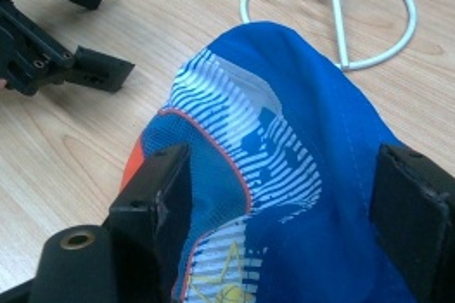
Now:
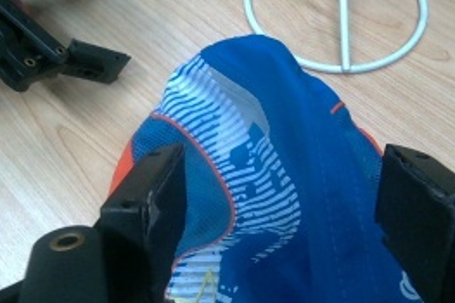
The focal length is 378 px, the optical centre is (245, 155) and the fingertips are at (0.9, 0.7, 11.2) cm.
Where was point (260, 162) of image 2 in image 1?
[273, 145]
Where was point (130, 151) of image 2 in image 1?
[140, 147]
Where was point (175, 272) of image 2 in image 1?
[196, 251]
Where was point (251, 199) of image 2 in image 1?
[267, 183]
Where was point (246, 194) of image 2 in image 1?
[260, 180]
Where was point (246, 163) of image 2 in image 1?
[258, 149]
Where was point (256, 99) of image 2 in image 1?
[266, 82]
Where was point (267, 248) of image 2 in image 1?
[292, 214]
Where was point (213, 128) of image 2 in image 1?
[222, 119]
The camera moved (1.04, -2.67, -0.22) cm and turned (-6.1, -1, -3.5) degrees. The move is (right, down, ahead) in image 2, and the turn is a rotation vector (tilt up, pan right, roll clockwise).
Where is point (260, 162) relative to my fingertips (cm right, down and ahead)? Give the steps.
Same point in image 1: (273, 145)
Lens distortion: small
Corrected for the turn = (273, 145) rotated by (6.1, 1, 3.5) degrees = (282, 106)
Disparity in y = 106 − 162 = -56 px
Pixels from centre = 106 − 155 = -49 px
Depth = (focal length × move down − pixels from centre × move ahead) ÷ disparity = (378 × (-2.67) − (-49) × (-0.22)) ÷ (-56) = (-1009.26 − 10.78) ÷ (-56) = -1020.04 ÷ (-56) = 18.2 cm
Right of the camera = (x − centre x) × depth ÷ focal length = (260 − 245) × 18.2 ÷ 378 = 0.7 cm
Down from the camera = (y − centre y) × depth ÷ focal length = (162 − 155) × 18.2 ÷ 378 = 0.3 cm
From the fingertips = (right, down, depth) − fingertips = (0.7, 0.3, 18.2) − (0.9, 0.7, 11.2) = (-0.2, -0.4, 7.0) cm
Would the fingertips close on that exact spot? no
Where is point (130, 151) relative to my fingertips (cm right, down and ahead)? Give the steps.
Same point in image 1: (140, 147)
Lens distortion: small
Corrected for the turn = (140, 147) rotated by (6.1, 1, 3.5) degrees = (148, 100)
Disparity in y = 100 − 151 = -51 px
Pixels from centre = 100 − 155 = -55 px
Depth = (focal length × move down − pixels from centre × move ahead) ÷ disparity = (378 × (-2.67) − (-55) × (-0.22)) ÷ (-51) = (-1009.26 − 12.1) ÷ (-51) = -1021.36 ÷ (-51) = 20.0 cm
Right of the camera = (x − centre x) × depth ÷ focal length = (130 − 245) × 20.0 ÷ 378 = -6.1 cm
Down from the camera = (y − centre y) × depth ÷ focal length = (151 − 155) × 20.0 ÷ 378 = -0.2 cm
From the fingertips = (right, down, depth) − fingertips = (-6.1, -0.2, 20.0) − (0.9, 0.7, 11.2) = (-7.0, -0.9, 8.8) cm
Would the fingertips close on that exact spot? no
